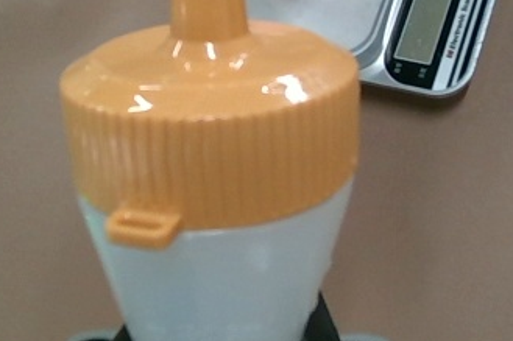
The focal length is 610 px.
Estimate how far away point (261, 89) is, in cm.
8.6
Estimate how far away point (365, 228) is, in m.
0.33
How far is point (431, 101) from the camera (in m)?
0.35
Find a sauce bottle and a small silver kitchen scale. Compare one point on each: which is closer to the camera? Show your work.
Sauce bottle: at (211, 179), depth ~ 8.4 cm
Small silver kitchen scale: at (440, 10), depth ~ 34.5 cm
Depths: 8.4 < 34.5
Closer to the camera: sauce bottle
